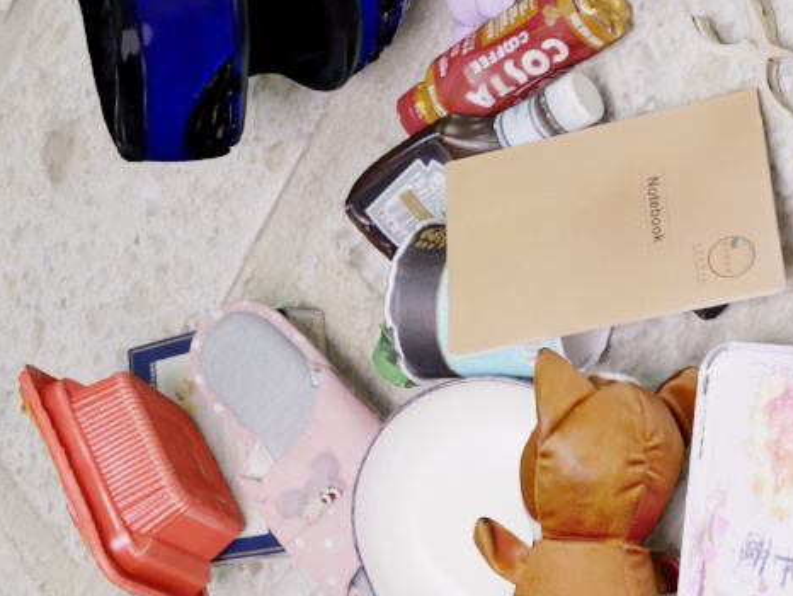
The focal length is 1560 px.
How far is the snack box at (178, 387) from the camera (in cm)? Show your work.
Edge pixels: (277, 307), (277, 555)
Physical span: about 18.9 cm
Apparent span = 555 - 307 = 248 px
Distance from the camera = focal length * physical span / apparent span = 1560 * 18.9 / 248 = 118.9 cm
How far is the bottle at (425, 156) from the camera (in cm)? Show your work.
Edge pixels: (354, 226), (587, 74)
Physical span: about 18.7 cm
Apparent span = sqrt((587 - 354)^2 + (226 - 74)^2) = 278 px
Distance from the camera = focal length * physical span / apparent span = 1560 * 18.7 / 278 = 104.9 cm
